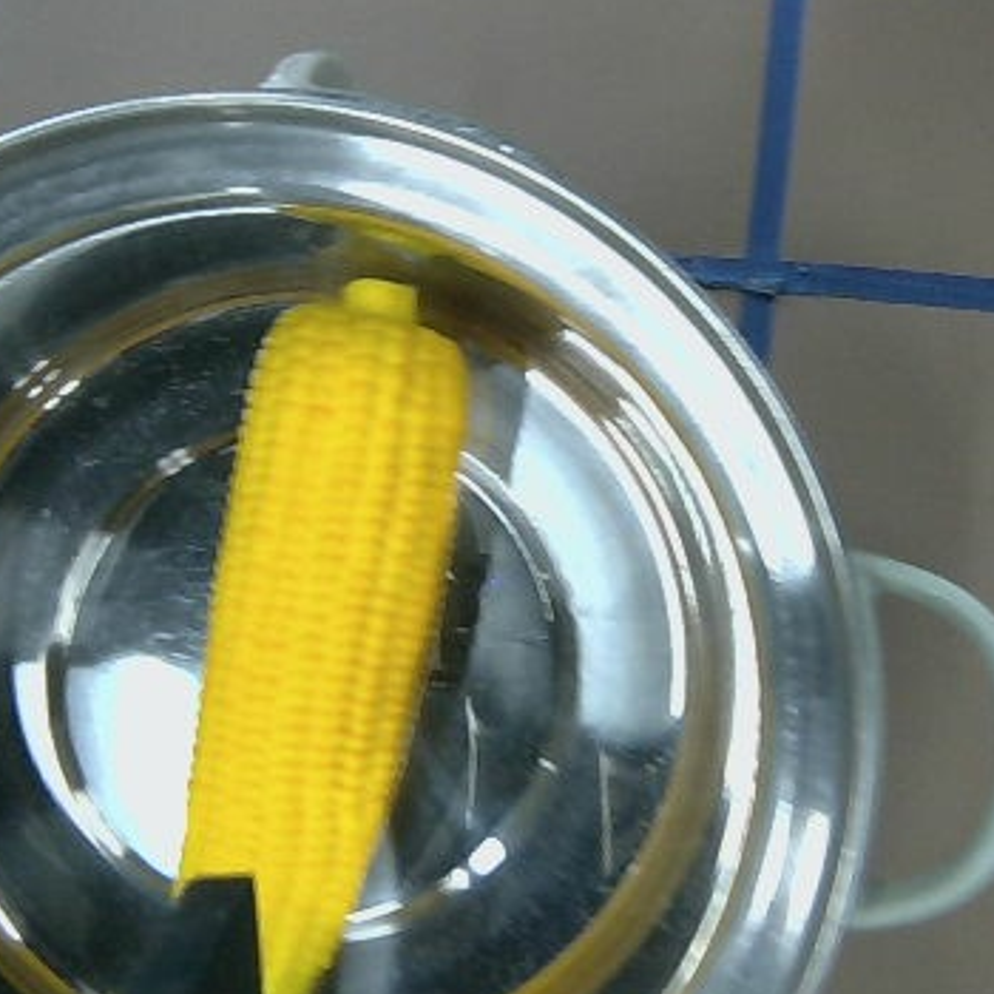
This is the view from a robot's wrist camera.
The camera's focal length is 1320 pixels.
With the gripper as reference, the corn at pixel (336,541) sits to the left.
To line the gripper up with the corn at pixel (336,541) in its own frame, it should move 58 millimetres to the left and 22 millimetres up.
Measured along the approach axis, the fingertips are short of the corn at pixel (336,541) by 117 millimetres.
